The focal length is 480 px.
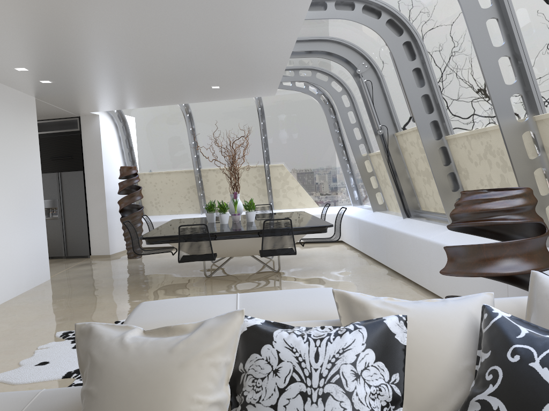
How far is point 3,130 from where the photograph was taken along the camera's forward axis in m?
6.42

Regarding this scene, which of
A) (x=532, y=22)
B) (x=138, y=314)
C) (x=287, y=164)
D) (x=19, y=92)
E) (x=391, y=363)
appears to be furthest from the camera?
(x=287, y=164)

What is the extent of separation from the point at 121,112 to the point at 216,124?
207 centimetres

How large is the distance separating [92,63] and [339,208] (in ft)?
19.1

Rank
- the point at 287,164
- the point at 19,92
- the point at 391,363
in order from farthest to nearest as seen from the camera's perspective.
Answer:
1. the point at 287,164
2. the point at 19,92
3. the point at 391,363

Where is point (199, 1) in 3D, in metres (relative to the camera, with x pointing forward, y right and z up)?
(3.99, -0.63, 1.71)

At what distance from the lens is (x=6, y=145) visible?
647 cm

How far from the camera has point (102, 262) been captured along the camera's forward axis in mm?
9097

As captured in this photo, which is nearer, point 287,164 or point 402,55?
point 402,55

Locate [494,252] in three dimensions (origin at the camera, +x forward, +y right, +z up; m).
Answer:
(2.73, 1.26, -0.27)

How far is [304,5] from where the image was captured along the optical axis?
4.20m

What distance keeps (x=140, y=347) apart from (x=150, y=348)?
0.04m

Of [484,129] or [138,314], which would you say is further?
[484,129]

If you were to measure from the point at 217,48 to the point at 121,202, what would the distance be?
4800mm

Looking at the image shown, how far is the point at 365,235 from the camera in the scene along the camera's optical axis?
7.88 meters

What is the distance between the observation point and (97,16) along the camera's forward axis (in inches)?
165

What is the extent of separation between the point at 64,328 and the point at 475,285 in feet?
13.0

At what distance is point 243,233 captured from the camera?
601cm

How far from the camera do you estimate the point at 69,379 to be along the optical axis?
349cm

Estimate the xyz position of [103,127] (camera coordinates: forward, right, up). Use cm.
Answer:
(968, -349, 160)

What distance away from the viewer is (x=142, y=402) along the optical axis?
4.33 ft

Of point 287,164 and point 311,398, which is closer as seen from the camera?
point 311,398

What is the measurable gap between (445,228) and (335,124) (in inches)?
191
